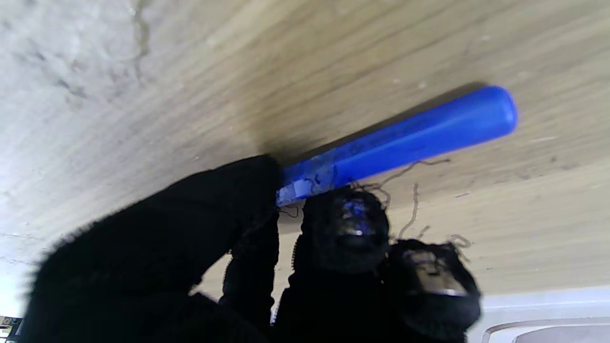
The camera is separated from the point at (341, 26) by 5.6 cm.
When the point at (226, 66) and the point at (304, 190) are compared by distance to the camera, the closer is the point at (226, 66).
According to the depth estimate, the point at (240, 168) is 8.1 cm from the camera.
